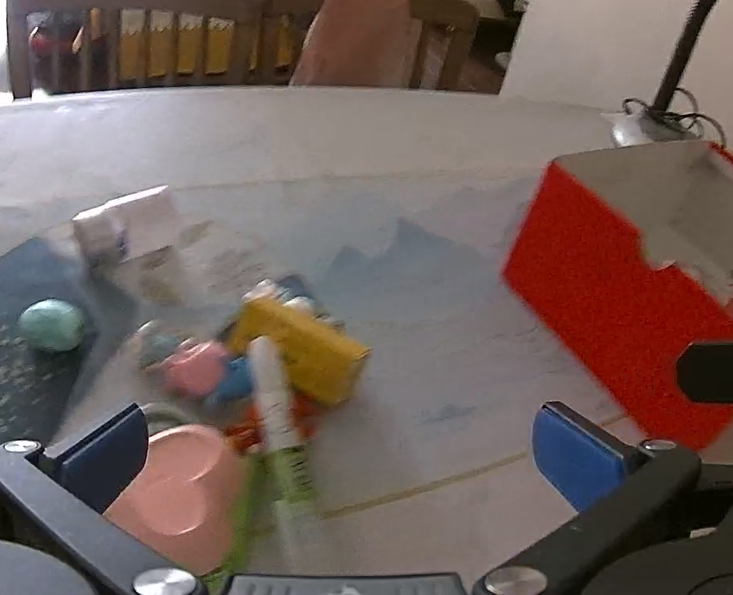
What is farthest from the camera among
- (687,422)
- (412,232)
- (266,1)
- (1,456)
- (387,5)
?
(387,5)

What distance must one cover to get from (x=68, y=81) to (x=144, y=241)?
1.94 metres

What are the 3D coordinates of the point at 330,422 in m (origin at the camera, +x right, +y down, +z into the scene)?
(-0.020, 0.070, 0.332)

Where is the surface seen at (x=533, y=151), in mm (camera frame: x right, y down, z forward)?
(189, -163, 643)

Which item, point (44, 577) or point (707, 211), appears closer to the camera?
point (44, 577)

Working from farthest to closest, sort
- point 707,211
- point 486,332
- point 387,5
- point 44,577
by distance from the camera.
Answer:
point 387,5 > point 707,211 > point 486,332 > point 44,577

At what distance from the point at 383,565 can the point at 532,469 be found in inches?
4.37

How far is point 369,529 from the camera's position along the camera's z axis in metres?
0.29

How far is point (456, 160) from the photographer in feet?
1.93

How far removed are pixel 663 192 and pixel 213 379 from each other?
463mm

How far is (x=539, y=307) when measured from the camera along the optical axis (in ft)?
1.41

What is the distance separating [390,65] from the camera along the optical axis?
111.8 cm

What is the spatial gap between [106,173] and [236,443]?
0.923ft

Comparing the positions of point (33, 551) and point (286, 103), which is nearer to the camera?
point (33, 551)

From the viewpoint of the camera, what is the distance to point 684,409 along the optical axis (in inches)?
13.52

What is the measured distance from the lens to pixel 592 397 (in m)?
0.39

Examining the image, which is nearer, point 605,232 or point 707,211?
point 605,232

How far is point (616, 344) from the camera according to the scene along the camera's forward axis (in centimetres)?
38.0

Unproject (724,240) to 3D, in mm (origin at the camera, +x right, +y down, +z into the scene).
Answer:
(370, -54, 538)

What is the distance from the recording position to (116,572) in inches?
2.43

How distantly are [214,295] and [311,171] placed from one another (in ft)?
0.59

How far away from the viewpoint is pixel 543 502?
0.32 meters

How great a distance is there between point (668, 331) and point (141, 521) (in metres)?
0.31
